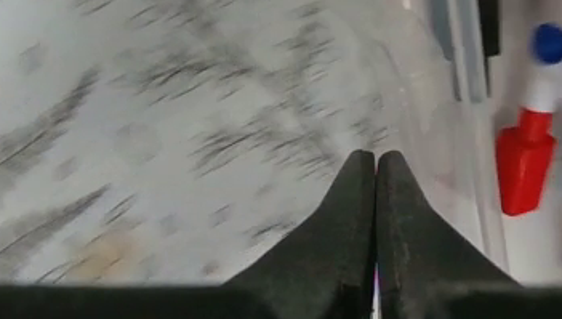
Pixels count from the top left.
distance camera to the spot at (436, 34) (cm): 18
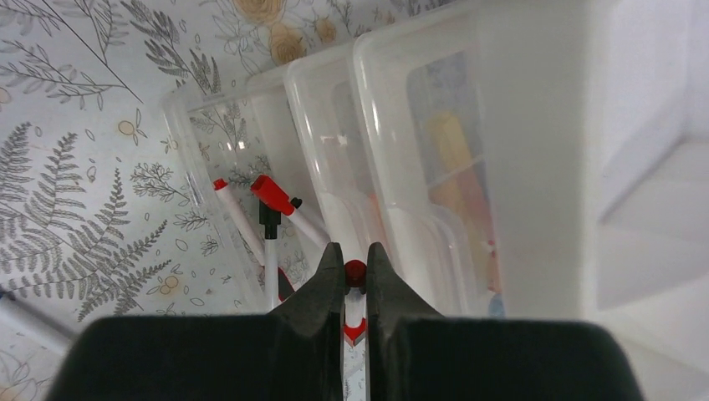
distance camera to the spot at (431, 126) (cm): 16
